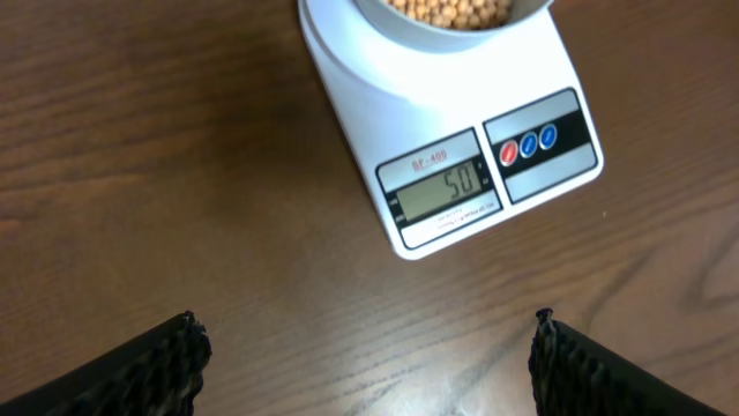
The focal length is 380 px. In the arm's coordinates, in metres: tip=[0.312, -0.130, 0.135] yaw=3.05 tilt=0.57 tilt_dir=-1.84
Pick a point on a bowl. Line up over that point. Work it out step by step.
Bowl: at (413, 34)
Going straight down, the gripper lands at: (343, 284)
Gap right in the picture ≈ 0.026 m
Gap up in the picture ≈ 0.121 m
Picture right, in the arm's axes = (cos(yaw), sin(yaw)) = (cos(3.05), sin(3.05)) = (-0.996, 0.091)
Picture up, in the arm's axes = (-sin(yaw), cos(yaw)) = (-0.091, -0.996)
Move = gap right * picture right + gap up * picture up = 0.026 * (-0.996, 0.091) + 0.121 * (-0.091, -0.996) = (-0.037, -0.118) m
Target = tip + move = (0.312, -0.130) + (-0.037, -0.118) = (0.275, -0.248) m
Distance to move = sqrt((-0.037)^2 + (-0.118)^2) = 0.124 m
Lined up before moving (within 0.02 m)? 0.124 >= 0.02, so no
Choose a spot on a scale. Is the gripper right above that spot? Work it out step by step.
Scale: at (468, 126)
Going straight down, the gripper lands at: (343, 284)
Gap right in the picture ≈ 0.072 m
Gap up in the picture ≈ 0.097 m
Picture right, in the arm's axes = (cos(yaw), sin(yaw)) = (cos(3.05), sin(3.05)) = (-0.996, 0.091)
Picture up, in the arm's axes = (-sin(yaw), cos(yaw)) = (-0.091, -0.996)
Move = gap right * picture right + gap up * picture up = 0.072 * (-0.996, 0.091) + 0.097 * (-0.091, -0.996) = (-0.081, -0.090) m
Target = tip + move = (0.312, -0.130) + (-0.081, -0.090) = (0.231, -0.220) m
Distance to move = sqrt((-0.081)^2 + (-0.090)^2) = 0.121 m
Lined up (within 0.02 m)? 0.121 >= 0.02, so no
